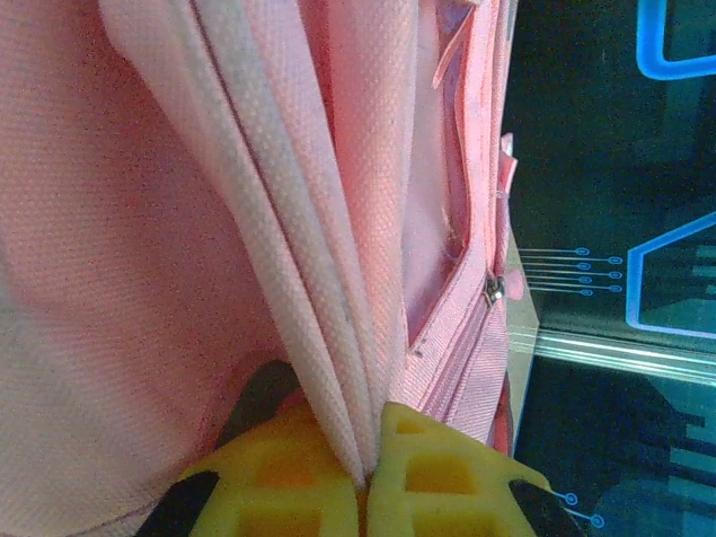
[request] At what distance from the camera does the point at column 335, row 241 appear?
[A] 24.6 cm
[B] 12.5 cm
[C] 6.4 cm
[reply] [C] 6.4 cm
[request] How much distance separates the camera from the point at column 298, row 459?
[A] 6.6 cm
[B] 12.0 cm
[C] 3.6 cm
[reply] [A] 6.6 cm
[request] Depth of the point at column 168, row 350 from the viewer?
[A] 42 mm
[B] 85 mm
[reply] [B] 85 mm
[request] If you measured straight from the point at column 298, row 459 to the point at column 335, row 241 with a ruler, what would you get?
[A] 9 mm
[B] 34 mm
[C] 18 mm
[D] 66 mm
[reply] [B] 34 mm
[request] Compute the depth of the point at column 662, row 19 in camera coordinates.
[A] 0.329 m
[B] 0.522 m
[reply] [A] 0.329 m
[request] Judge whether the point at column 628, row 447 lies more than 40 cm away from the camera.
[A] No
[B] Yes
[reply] [B] Yes
